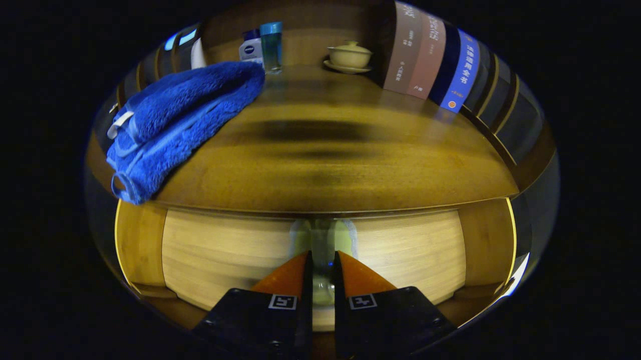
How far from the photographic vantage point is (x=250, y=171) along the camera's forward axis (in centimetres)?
9.0

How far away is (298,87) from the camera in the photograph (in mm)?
161

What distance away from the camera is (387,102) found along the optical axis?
5.86 inches

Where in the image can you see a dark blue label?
(251,49)

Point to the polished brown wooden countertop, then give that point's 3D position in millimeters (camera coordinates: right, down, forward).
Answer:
(330, 170), at (4, -11, 92)

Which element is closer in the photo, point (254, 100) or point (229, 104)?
point (229, 104)

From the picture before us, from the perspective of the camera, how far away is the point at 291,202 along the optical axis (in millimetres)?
81

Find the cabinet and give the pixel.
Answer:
[140,240]

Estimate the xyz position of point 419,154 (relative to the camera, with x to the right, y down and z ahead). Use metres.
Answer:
(0.070, -0.027, 0.104)

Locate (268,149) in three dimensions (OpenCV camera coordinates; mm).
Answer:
(-37, -28, 100)

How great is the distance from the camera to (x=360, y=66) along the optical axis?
18.5 centimetres

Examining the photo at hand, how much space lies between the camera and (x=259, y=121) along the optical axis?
0.12 m

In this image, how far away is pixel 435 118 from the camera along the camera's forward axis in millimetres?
141

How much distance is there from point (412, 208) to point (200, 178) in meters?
0.13

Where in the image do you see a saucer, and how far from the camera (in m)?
(348,69), 0.190 m

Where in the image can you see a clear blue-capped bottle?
(271,46)

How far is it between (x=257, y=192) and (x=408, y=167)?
0.09 meters

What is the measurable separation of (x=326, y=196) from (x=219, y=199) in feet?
0.20

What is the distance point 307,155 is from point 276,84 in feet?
0.52

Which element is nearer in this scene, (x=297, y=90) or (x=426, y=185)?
(x=426, y=185)

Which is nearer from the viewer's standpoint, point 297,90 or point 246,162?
point 246,162

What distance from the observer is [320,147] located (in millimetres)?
102
